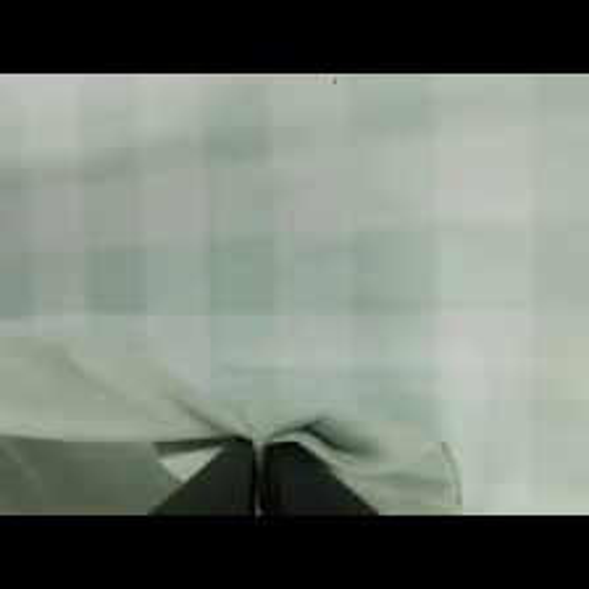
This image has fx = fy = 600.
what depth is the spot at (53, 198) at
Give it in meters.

0.366 meters.

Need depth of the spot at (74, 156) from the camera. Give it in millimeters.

358 millimeters.

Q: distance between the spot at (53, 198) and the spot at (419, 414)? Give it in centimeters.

24.7 centimeters.

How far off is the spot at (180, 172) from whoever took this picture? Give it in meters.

0.331 meters.

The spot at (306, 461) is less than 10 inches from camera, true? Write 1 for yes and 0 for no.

1

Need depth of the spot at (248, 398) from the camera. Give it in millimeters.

325 millimeters.

